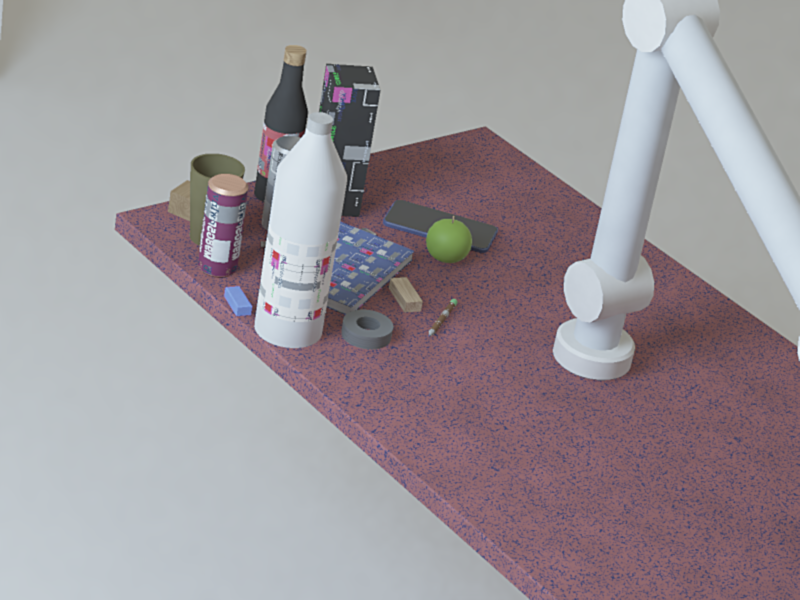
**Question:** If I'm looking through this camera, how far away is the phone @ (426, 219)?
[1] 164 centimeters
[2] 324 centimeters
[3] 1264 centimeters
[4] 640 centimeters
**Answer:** [2] 324 centimeters

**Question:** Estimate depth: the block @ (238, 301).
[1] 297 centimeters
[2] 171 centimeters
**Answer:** [1] 297 centimeters

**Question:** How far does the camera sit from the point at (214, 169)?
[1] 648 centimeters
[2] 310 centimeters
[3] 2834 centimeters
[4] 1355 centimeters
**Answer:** [2] 310 centimeters

